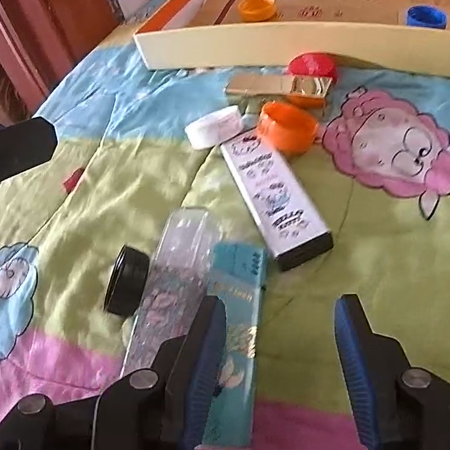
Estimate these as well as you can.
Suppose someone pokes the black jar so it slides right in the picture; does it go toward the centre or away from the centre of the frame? Toward the centre.
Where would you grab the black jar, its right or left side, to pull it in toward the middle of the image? Right.
